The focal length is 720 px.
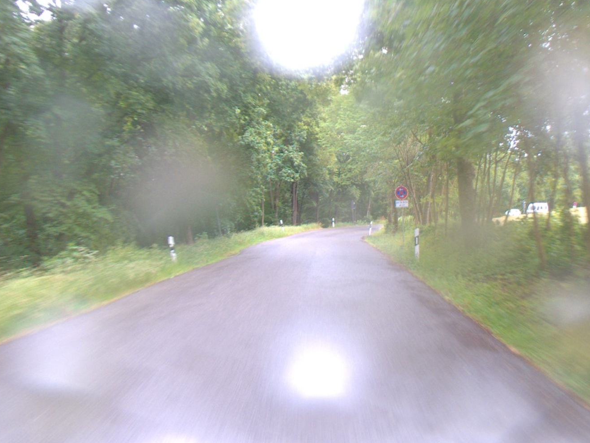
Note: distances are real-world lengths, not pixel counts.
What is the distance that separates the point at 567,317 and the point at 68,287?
318 inches

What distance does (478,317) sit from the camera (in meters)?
10.8

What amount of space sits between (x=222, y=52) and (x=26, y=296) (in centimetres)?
1937

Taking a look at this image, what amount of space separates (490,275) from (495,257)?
547 mm

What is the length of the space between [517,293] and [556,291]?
79cm

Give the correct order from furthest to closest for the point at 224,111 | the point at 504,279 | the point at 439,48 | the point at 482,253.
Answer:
the point at 224,111 → the point at 482,253 → the point at 504,279 → the point at 439,48

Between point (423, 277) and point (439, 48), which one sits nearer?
point (439, 48)

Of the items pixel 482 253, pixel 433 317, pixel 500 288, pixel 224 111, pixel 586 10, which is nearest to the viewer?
pixel 586 10

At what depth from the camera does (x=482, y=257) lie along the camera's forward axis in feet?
62.6

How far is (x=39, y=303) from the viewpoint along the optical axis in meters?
10.9

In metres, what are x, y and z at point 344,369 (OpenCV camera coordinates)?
(0.48, 1.36, 6.98)

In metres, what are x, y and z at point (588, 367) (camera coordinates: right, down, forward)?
(2.91, 1.38, 7.10)

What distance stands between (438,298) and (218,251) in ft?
52.1

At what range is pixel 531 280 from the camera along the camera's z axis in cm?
1483

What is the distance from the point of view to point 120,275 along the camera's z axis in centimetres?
1511

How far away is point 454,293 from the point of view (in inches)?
556

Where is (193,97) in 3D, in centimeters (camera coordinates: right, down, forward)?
(-431, -503, 3070)

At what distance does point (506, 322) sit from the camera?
986 centimetres

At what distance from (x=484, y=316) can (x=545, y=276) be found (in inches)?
165

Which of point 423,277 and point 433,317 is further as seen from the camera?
point 423,277

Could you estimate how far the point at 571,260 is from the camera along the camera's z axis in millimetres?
14295

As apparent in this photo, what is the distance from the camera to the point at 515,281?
50.8ft
